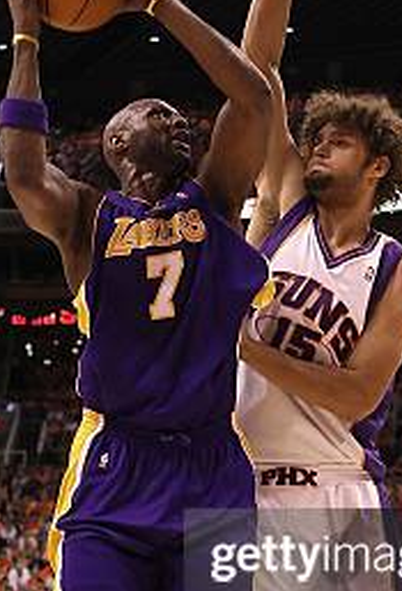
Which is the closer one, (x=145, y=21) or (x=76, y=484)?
(x=76, y=484)

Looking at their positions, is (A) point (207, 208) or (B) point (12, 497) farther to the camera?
(B) point (12, 497)

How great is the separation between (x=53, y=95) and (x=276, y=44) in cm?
2622

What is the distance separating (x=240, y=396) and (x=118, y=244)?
0.65 metres

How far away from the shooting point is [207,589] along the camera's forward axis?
3.67 meters

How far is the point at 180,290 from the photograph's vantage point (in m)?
3.81

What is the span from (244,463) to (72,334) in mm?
27593

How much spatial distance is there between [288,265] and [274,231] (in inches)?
7.9

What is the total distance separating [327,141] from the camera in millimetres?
4389

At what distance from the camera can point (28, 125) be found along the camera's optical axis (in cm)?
373

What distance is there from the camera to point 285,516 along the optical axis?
163 inches

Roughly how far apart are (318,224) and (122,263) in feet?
2.40

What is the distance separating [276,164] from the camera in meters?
4.52

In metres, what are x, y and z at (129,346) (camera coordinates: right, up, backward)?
(-0.17, -0.12, -3.81)

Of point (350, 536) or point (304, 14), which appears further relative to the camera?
point (304, 14)

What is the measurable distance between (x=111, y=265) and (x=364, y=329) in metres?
0.74

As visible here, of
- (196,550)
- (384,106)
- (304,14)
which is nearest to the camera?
(196,550)

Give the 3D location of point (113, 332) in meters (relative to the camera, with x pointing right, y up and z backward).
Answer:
(-0.21, -0.09, -3.83)

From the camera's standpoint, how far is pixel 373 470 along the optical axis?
4248 mm

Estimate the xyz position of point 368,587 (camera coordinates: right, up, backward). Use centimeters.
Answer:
(43, -75, -410)

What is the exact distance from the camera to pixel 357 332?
418 centimetres

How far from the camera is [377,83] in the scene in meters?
28.3

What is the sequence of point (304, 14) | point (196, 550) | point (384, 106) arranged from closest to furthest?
point (196, 550)
point (384, 106)
point (304, 14)
